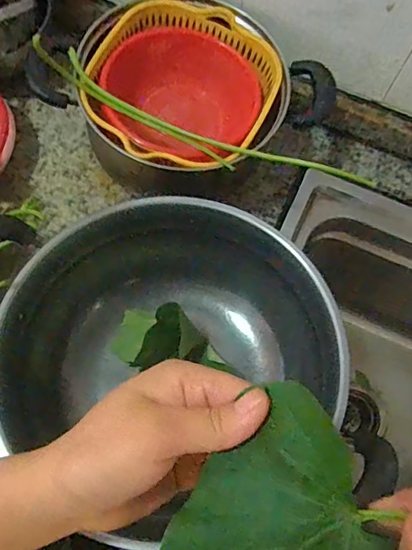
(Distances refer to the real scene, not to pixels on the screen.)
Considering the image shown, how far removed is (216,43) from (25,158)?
0.281 metres

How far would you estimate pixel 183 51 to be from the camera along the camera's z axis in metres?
0.596

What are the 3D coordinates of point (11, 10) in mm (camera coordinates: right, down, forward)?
(-231, -307, 581)

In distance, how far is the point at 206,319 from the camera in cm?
55.7

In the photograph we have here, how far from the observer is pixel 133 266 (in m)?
0.530

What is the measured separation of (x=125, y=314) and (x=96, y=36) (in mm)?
310

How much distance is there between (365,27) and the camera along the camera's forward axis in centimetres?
56.7

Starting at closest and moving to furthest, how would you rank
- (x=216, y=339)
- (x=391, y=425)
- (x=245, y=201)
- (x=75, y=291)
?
(x=75, y=291) → (x=216, y=339) → (x=245, y=201) → (x=391, y=425)

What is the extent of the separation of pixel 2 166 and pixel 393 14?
47.5 cm

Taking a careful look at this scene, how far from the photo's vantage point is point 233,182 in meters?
0.636

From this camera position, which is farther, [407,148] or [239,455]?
[407,148]

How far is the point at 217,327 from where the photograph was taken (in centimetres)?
55.2

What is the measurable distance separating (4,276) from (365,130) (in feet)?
1.632

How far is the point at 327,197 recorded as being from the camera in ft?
2.098

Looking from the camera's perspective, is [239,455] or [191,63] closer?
[239,455]

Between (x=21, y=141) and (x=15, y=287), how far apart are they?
0.274 meters

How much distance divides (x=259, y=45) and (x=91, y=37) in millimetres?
193

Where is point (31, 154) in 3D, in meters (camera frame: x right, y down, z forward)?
(-0.235, -0.157, 0.636)

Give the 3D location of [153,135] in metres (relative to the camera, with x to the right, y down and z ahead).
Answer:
(-0.063, -0.160, 0.566)

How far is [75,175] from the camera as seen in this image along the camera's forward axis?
0.632 m

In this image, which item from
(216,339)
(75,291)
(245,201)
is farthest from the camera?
(245,201)

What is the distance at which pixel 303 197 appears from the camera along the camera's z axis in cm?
63.7

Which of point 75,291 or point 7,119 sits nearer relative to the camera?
point 75,291
